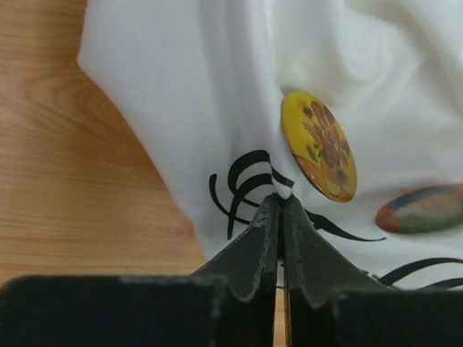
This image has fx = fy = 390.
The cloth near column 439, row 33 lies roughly 14.8 cm from the fingertips.
